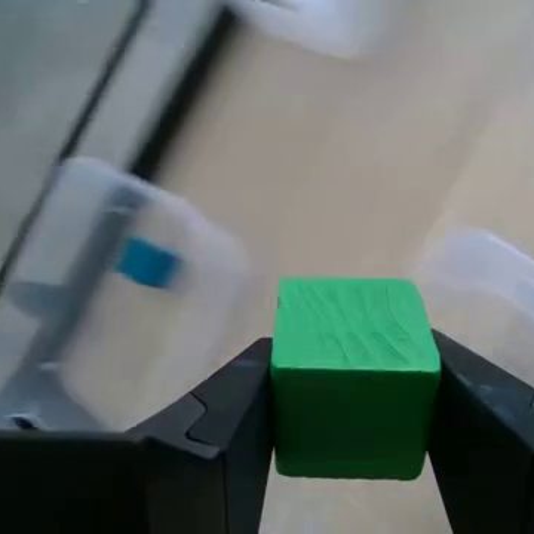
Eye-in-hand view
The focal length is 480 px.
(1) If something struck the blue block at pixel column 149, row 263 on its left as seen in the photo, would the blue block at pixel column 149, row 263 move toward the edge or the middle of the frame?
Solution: The middle.
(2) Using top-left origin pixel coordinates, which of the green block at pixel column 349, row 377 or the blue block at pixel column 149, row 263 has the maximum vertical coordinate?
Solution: The green block.
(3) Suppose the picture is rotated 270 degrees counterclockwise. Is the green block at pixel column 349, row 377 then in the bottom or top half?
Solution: Bottom.
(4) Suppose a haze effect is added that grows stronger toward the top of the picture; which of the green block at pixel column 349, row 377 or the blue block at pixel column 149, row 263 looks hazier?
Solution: The blue block.
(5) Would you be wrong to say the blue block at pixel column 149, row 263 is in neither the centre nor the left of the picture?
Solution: Yes.
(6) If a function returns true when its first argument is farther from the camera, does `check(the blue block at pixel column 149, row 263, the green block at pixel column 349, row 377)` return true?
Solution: Yes.
